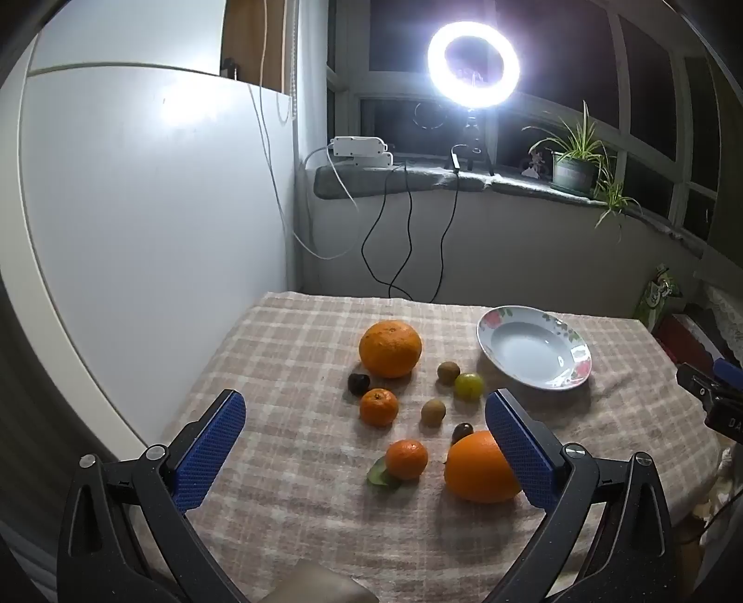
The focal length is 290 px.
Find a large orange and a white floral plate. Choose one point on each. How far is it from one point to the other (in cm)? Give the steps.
Large orange: pixel (390, 346), depth ~ 31.4 cm
White floral plate: pixel (530, 344), depth ~ 37.1 cm
Difference across the image ~ 21.5 cm
Depth difference = 37.1 - 31.4 = 5.7 cm
Total distance = sqrt(difference across the image**2 + depth difference**2) = sqrt(21.5**2 + 5.7**2) = 22.2 cm
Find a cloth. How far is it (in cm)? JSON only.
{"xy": [290, 495], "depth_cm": 20.7}
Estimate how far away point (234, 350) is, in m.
0.37
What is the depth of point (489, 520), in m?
0.18
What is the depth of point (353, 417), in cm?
28.7
